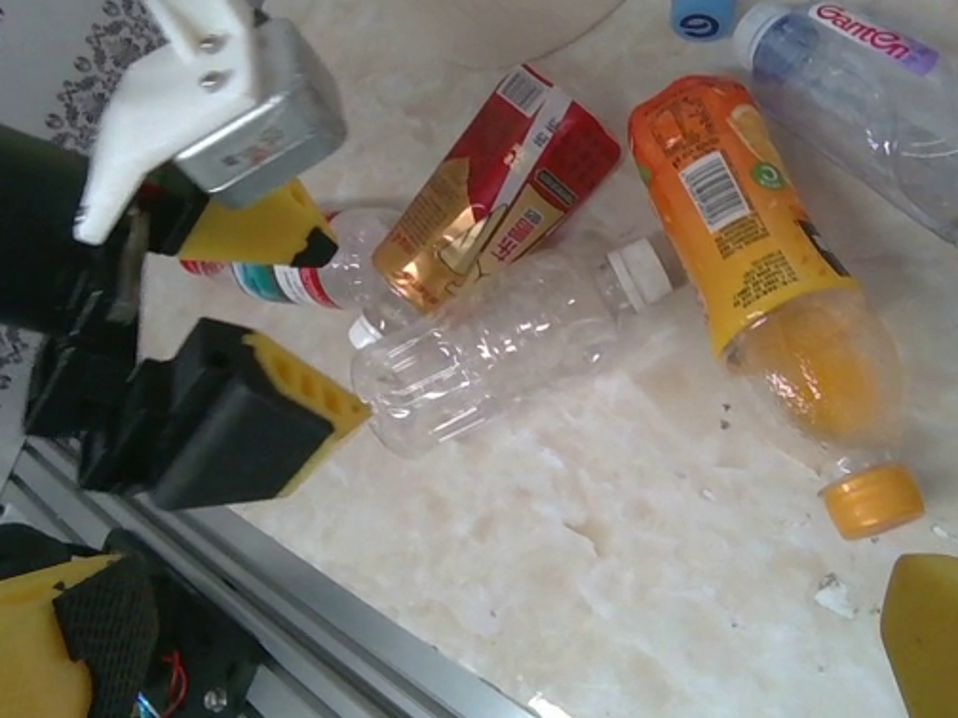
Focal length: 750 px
[request] The smooth orange bottle, relative to the gripper: left side or right side?
A: left
B: right
[reply] B
[request] Robot, how far forward along the approach axis is the smooth orange bottle from your fingertips?
A: 17.5 cm
B: 11.0 cm
[reply] A
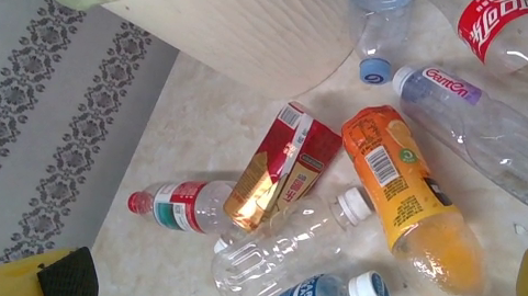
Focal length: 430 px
[request] The white cap at (368, 293), relative to the gripper: left side or right side?
A: left
B: right
[reply] B
[request] Robot, how far forward along the approach axis is the white cap at (368, 293) from your fingertips?
A: 16.9 cm
B: 29.1 cm
[reply] A
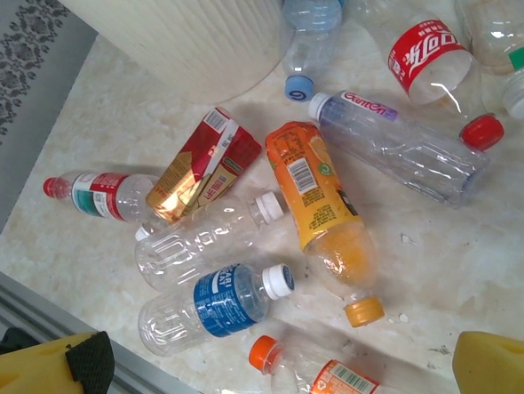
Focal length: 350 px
[request] The orange-labelled juice bottle, relative to the gripper: left side or right side?
A: right
B: left
[reply] A
[request] Robot, how far forward along the approach axis is the orange-labelled juice bottle from your fingertips?
A: 12.2 cm
B: 19.1 cm
C: 7.8 cm
D: 4.9 cm
[reply] B
